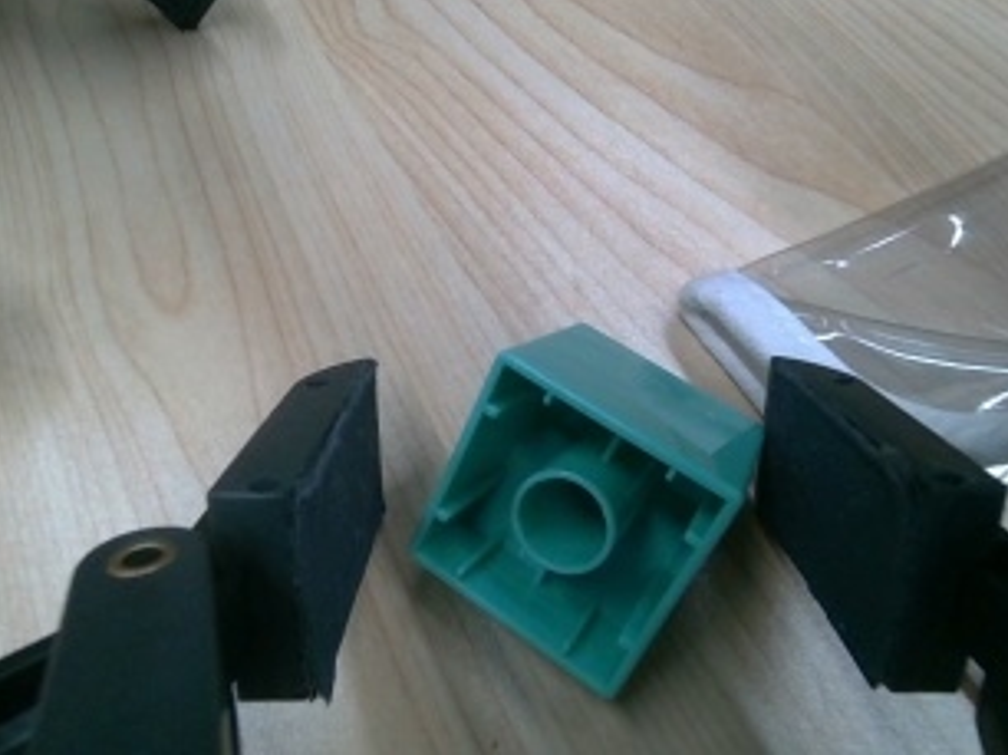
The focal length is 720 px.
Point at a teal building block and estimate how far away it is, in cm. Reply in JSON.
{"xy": [588, 499], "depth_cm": 9.1}
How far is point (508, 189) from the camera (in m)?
0.139
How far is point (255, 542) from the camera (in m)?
0.062
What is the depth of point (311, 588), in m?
0.066
